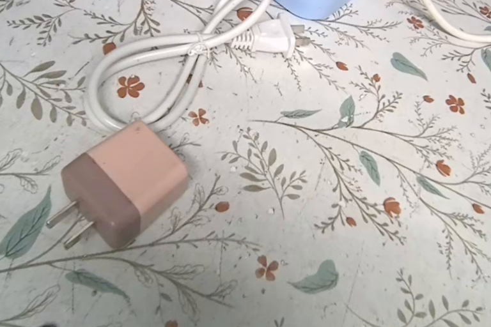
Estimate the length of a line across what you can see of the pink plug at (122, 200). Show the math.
True size: about 4.5 cm
Edge pixels: (80, 155), (146, 227)
Size in pixels = sqrt((146 - 80)^2 + (227 - 155)^2) = 98 px
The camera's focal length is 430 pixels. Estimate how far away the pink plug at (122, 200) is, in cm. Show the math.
Distance from the camera = focal length * true size / size in pixels = 430 * 4.5 / 98 = 19.7 cm
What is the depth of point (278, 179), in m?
0.255
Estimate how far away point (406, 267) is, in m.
0.245
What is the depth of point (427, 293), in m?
0.239
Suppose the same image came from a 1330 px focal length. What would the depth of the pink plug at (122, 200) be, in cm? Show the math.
Distance from the camera = focal length * true size / size in pixels = 1330 * 4.5 / 98 = 61.1 cm
